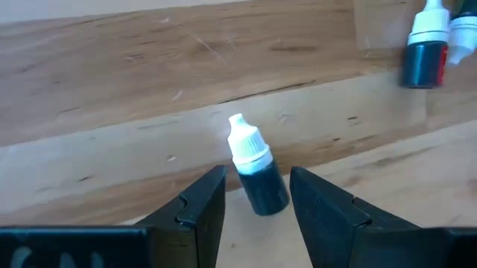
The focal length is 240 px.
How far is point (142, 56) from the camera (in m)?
0.103
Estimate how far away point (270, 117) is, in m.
0.124
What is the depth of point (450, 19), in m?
0.143
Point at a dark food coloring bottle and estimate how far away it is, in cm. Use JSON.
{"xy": [256, 176], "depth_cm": 10.8}
